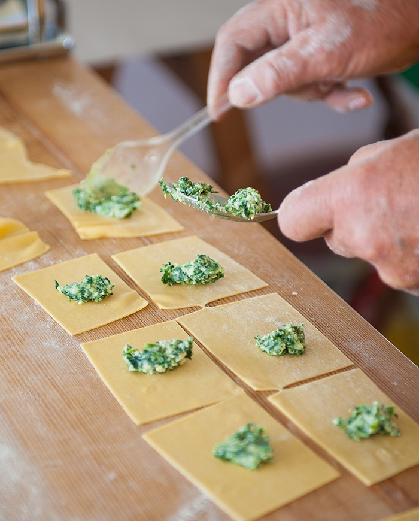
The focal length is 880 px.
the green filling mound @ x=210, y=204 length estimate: 6.0 centimeters
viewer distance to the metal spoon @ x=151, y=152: 57.3 centimeters
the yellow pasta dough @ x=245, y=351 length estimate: 9.4 centimeters
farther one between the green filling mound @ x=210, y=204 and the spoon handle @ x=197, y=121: the spoon handle
